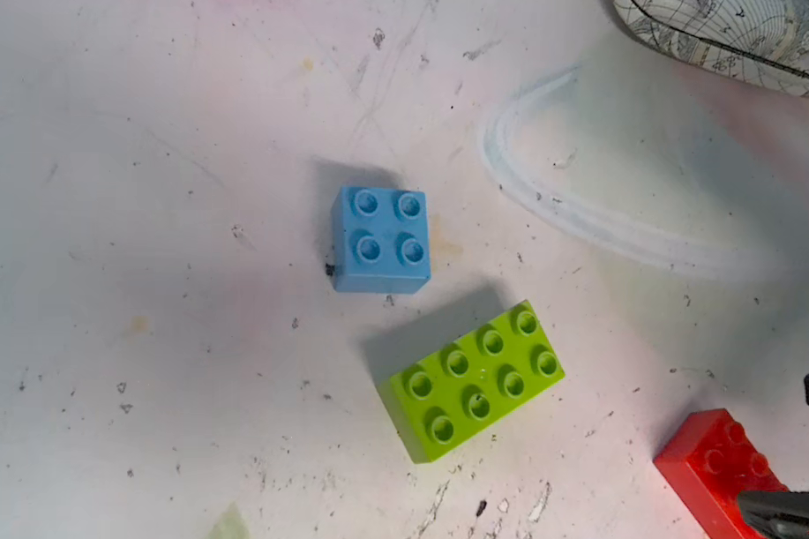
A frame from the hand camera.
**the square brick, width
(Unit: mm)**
Around 33 mm, I'd say.

